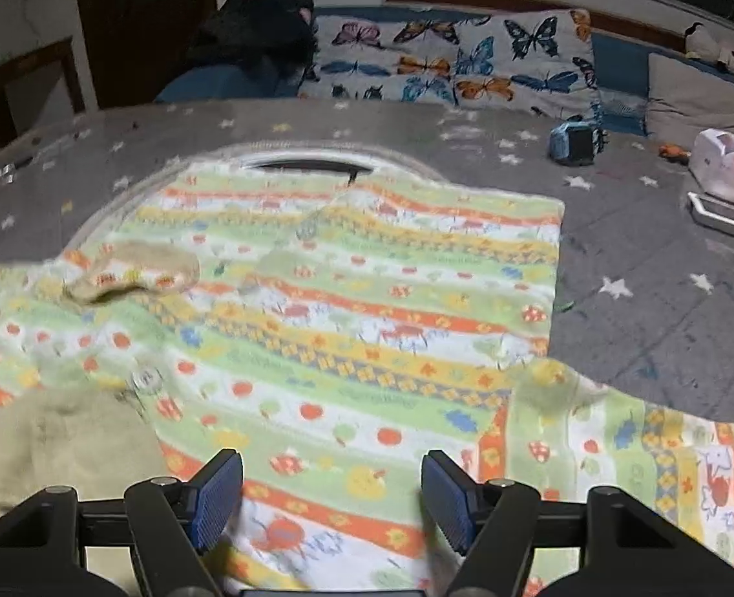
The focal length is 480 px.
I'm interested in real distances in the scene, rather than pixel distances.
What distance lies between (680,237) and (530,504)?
0.365m

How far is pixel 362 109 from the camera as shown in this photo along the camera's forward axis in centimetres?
58.2

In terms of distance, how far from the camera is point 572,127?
1.425ft

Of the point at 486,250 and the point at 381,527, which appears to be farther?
the point at 486,250

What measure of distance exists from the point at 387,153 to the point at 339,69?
5.014 feet

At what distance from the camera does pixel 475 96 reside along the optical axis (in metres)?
1.717

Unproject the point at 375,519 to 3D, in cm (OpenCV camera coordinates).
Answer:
(0.4, 8.0, 16.2)

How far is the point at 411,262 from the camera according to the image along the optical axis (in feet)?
0.998

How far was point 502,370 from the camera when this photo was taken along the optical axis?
216 millimetres

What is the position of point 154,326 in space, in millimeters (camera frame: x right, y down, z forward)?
(-111, 13, 235)

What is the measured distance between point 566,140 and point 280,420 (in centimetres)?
39.5

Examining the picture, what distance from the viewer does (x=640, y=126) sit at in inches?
67.02

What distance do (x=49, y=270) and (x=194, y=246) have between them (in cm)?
10.8

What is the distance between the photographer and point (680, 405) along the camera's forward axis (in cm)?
21.0

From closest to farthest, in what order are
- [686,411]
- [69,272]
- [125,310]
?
[686,411]
[125,310]
[69,272]

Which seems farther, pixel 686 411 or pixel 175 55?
pixel 175 55

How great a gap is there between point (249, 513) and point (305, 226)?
21.9 centimetres

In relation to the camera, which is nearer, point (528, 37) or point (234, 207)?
point (234, 207)

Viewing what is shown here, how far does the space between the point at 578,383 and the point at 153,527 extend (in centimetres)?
19.2

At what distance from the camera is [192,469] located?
172 mm

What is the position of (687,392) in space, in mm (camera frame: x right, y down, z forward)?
(176, 46, 217)

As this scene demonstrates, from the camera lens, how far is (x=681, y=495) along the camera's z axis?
6.42 inches

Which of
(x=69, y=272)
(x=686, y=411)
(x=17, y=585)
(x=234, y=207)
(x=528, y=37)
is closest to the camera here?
(x=17, y=585)
